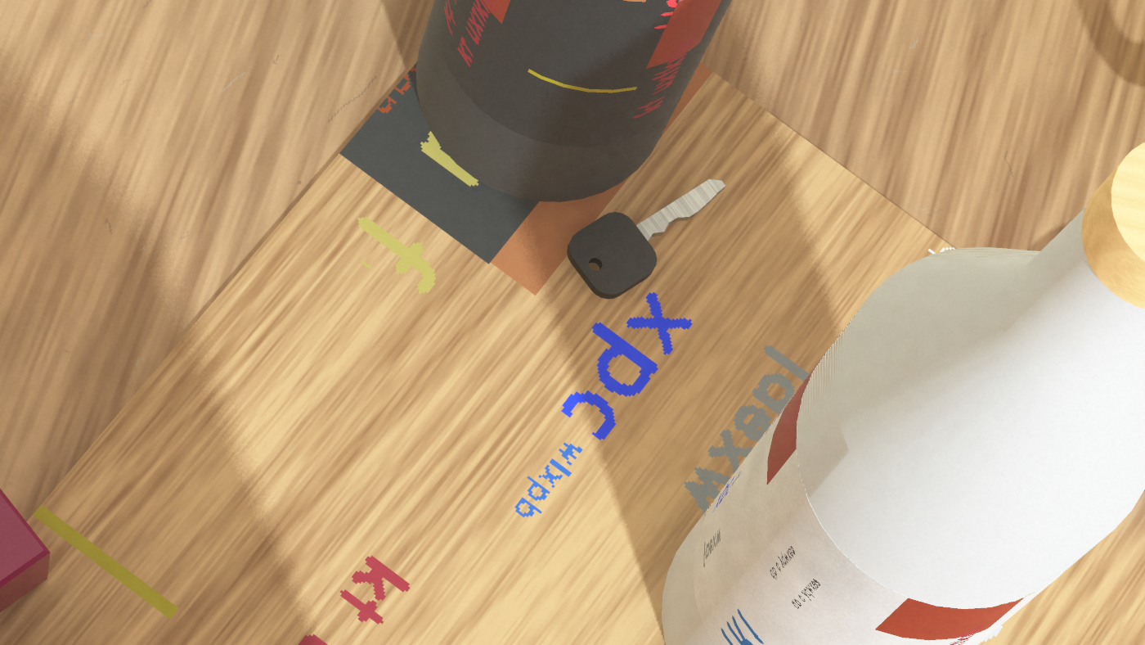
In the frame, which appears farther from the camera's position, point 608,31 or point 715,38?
point 715,38

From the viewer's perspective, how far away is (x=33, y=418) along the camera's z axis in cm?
85.5

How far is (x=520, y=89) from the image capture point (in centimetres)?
84.3

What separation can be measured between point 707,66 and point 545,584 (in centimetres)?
17.1

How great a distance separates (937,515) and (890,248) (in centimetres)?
24.7

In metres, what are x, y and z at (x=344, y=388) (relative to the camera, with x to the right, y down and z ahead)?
(-0.064, 0.018, 0.873)

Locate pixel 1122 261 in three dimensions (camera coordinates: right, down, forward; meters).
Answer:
(0.105, -0.012, 0.597)

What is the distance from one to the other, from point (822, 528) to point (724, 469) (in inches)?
6.42

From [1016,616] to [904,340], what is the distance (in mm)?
228

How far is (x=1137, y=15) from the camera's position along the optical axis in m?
0.97

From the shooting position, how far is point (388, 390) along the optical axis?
87.5 cm

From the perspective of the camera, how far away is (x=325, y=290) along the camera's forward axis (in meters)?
0.88

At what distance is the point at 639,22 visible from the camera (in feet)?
2.61

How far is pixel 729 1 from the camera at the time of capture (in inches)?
32.29

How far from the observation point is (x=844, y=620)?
0.75 m

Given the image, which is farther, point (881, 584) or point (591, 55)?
point (591, 55)

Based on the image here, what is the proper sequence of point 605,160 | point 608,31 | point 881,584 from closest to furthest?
point 881,584 → point 608,31 → point 605,160

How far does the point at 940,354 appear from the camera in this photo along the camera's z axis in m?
0.67

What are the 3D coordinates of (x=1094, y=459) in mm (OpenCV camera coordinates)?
(112, 29, 669)

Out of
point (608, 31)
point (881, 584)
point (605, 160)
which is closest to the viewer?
point (881, 584)

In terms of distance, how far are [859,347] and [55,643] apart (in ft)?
0.85

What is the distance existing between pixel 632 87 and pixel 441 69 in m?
0.07
